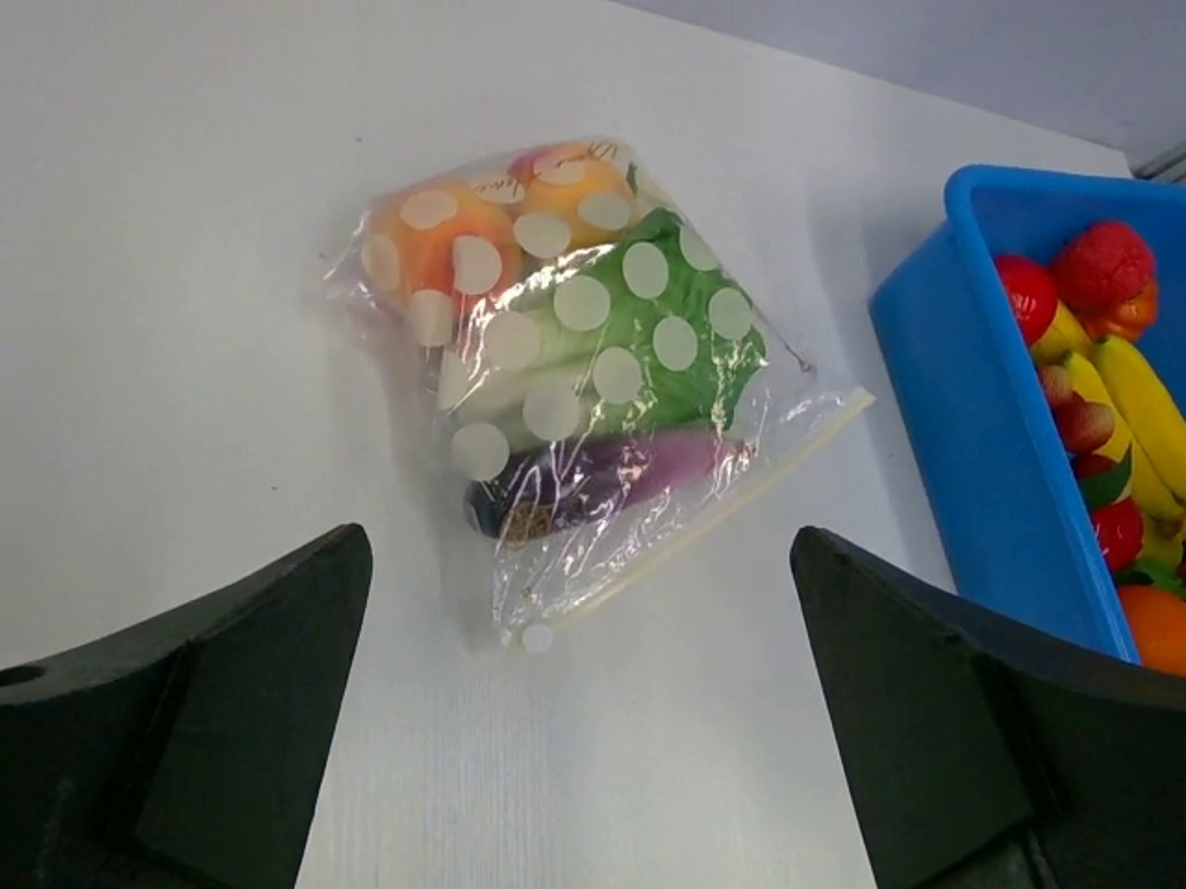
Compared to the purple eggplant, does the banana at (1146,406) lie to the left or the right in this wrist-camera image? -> right
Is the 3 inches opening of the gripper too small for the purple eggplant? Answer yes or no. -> no
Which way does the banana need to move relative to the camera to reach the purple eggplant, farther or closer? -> closer
